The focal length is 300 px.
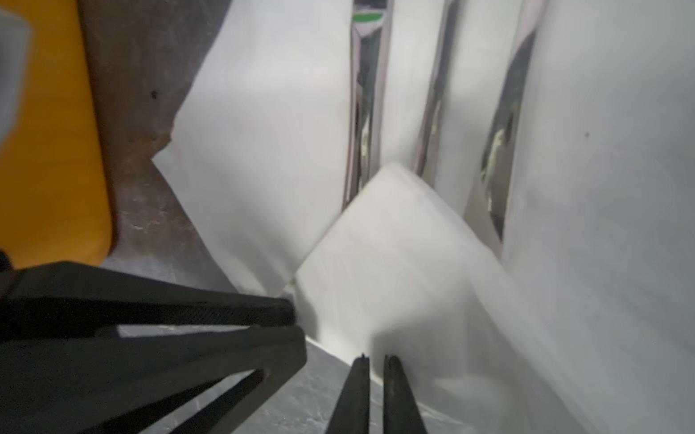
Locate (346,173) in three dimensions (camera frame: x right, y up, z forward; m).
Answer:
(0.000, 0.014, 0.101)

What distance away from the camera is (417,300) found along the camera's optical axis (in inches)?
3.74

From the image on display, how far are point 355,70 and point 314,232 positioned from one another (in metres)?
0.055

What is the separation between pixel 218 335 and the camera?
9.9 centimetres

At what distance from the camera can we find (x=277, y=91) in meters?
0.110

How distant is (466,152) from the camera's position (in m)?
0.078

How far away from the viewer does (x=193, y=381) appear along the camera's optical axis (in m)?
0.092

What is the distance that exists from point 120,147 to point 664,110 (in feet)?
0.762

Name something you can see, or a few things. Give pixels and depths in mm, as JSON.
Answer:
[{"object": "napkin", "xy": [266, 131], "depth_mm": 117}, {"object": "utensils", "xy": [363, 107], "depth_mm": 93}]

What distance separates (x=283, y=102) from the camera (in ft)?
0.360

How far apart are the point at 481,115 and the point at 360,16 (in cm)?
4.6

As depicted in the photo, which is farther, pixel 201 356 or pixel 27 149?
pixel 27 149

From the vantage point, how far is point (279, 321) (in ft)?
0.411

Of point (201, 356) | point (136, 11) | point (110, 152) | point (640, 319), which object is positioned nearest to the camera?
point (640, 319)

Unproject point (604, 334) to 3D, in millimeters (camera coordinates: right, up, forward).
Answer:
(64, -27, 70)

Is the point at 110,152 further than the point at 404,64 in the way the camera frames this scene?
Yes

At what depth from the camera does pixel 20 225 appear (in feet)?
0.515

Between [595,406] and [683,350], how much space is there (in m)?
0.025
